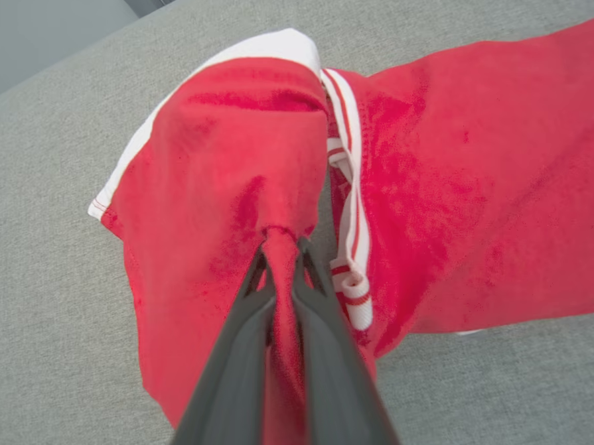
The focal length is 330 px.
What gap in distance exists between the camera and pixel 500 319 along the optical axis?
163mm

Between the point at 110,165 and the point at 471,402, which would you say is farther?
the point at 110,165

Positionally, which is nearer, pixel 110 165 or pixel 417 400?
pixel 417 400

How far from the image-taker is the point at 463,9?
8.67 inches

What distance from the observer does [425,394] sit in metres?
0.176

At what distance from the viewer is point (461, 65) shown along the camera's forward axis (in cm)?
18.8

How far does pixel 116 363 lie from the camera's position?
21.0 centimetres

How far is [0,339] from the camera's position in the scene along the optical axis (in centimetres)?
23.3

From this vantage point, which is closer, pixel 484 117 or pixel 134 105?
pixel 484 117

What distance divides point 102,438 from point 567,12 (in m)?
0.406

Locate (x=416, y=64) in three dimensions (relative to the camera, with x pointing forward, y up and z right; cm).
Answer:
(20.0, 9.5, 7.2)

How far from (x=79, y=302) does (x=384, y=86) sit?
0.830 ft

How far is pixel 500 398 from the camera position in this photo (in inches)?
6.68

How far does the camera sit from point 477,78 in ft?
0.600

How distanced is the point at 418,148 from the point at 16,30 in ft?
2.331

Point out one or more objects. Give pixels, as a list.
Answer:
- garment (445, 182)

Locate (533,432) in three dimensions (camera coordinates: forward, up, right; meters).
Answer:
(0.165, -0.104, 0.117)

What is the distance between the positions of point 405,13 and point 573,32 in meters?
0.098
